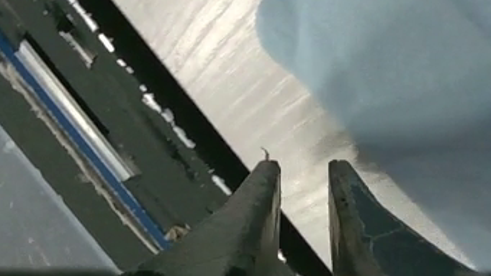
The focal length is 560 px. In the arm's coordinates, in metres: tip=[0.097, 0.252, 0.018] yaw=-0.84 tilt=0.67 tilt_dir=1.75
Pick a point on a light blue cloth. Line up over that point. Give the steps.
Light blue cloth: pixel (488, 62)
Spot straight below the gripper: (325, 150)
Gap right in the picture ≈ 0.041 m
Gap up in the picture ≈ 0.040 m
Picture right, in the arm's axes = (cos(yaw), sin(yaw)) = (cos(-0.84), sin(-0.84)) = (0.667, -0.745)
Picture up, in the arm's axes = (-sin(yaw), cos(yaw)) = (0.745, 0.667)
Move = gap right × picture right + gap up × picture up = 0.041 × (0.667, -0.745) + 0.040 × (0.745, 0.667) = (0.057, -0.004) m
New position = tip + move = (0.097, 0.252) + (0.057, -0.004) = (0.154, 0.248) m
Length of the move = √(0.057² + (-0.004)²) = 0.057 m
Lined up to begin with (within 0.02 m)? 0.057 ≥ 0.02, so no
